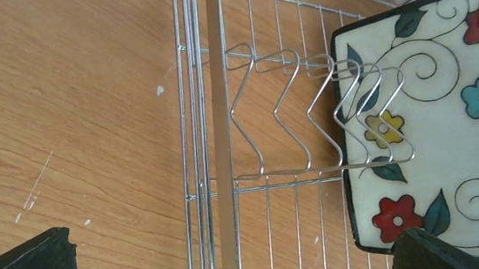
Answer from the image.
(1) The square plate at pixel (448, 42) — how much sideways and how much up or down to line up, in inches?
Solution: Right: 6.9 inches and up: 0.7 inches
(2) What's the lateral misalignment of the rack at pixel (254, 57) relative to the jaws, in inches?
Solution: Right: 0.7 inches
